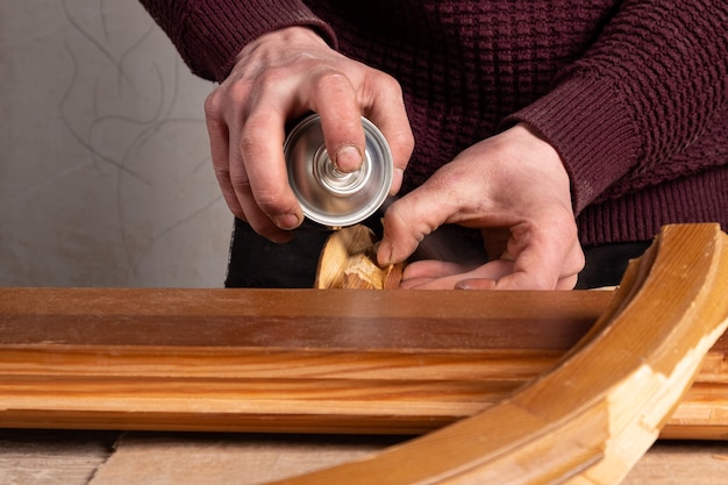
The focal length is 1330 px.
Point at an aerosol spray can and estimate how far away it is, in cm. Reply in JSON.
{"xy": [335, 184], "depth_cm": 78.0}
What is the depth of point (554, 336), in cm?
58.2
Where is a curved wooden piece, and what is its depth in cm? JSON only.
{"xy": [355, 262], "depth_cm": 79.7}
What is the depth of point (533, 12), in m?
0.925
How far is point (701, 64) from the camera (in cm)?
89.5
